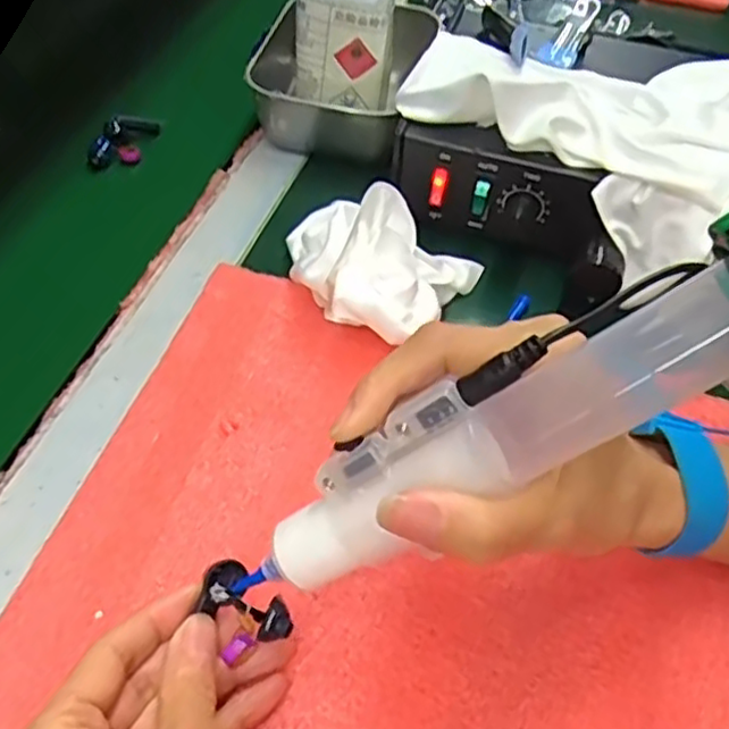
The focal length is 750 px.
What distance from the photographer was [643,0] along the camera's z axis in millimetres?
620

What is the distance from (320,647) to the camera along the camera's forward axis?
272 millimetres

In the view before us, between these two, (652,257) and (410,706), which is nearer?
(410,706)

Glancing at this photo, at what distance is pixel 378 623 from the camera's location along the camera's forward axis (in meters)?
0.278

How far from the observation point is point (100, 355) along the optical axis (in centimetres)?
36.0

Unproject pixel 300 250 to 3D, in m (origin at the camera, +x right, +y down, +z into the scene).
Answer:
(-0.033, -0.060, 0.391)

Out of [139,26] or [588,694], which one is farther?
[139,26]

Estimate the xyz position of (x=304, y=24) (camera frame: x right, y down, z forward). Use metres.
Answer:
(-0.032, -0.181, 0.398)

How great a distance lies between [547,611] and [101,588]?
168mm

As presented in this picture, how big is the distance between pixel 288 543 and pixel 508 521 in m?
0.073

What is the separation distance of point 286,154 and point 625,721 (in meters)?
0.354

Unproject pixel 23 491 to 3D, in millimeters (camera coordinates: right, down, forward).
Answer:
(-143, 53, 313)

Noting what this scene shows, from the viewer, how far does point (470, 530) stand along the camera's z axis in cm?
19.7

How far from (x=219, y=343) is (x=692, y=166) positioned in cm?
24.5

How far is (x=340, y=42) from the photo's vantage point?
0.402 m

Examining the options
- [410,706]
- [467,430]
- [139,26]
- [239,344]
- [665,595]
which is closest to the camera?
[467,430]

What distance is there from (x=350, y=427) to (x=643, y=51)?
1.195ft

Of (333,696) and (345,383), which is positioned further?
(345,383)

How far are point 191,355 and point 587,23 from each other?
29.8 cm

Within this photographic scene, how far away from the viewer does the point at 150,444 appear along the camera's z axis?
317 millimetres

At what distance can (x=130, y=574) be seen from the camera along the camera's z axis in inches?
11.12

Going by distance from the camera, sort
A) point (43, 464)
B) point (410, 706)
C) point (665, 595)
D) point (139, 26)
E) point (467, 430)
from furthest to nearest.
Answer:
point (139, 26) → point (43, 464) → point (665, 595) → point (410, 706) → point (467, 430)

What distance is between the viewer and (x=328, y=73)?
0.419 metres
